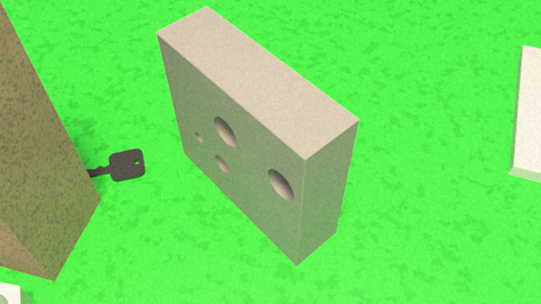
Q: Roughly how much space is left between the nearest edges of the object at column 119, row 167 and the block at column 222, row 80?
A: 26 mm
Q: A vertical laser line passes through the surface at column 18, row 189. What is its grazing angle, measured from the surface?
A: 0°
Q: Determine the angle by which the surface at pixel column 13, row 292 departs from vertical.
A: 90°
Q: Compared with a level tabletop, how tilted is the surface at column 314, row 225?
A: 90°
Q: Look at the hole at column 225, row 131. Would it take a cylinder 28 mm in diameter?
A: nope
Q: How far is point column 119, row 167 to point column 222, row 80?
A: 127 mm
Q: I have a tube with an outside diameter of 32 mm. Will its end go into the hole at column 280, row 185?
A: nope
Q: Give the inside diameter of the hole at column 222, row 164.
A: 13 mm
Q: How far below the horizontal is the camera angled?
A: 52°
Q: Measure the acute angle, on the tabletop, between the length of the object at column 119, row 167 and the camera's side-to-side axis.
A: 15°
